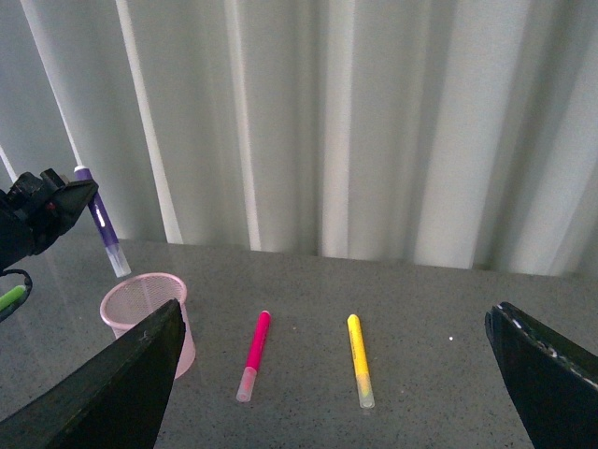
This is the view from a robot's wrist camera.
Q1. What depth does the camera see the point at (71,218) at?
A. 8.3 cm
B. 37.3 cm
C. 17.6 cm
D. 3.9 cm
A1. B

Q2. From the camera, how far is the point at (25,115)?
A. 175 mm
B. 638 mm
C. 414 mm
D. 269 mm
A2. B

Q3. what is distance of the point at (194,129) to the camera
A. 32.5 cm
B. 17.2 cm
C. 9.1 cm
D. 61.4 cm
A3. D

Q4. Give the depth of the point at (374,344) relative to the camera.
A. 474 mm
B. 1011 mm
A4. A

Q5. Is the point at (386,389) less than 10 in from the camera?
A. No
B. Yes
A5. A

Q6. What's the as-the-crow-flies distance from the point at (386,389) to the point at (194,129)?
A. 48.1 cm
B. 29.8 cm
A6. A

